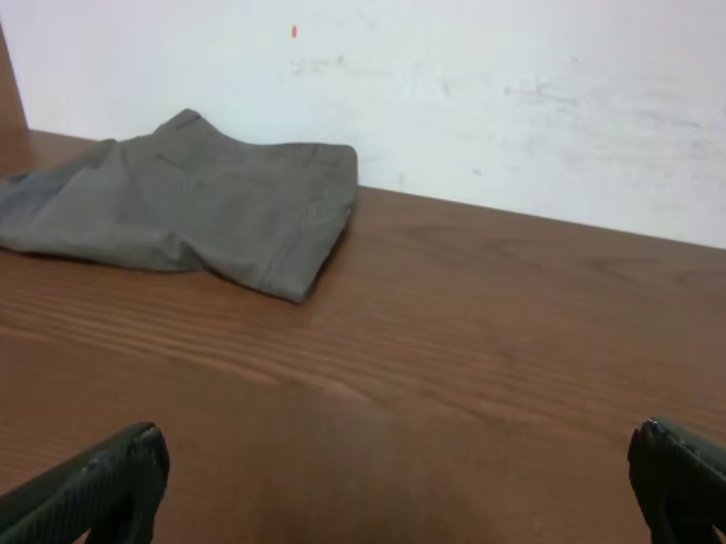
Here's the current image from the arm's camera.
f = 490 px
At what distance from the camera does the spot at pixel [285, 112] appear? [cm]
roughly 56.9 cm
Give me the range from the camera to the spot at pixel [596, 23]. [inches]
roughly 18.4 in
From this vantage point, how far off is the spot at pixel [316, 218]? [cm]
roughly 45.0 cm
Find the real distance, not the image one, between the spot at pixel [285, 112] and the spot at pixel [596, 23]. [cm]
roughly 34.1 cm
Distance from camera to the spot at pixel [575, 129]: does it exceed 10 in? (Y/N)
Y
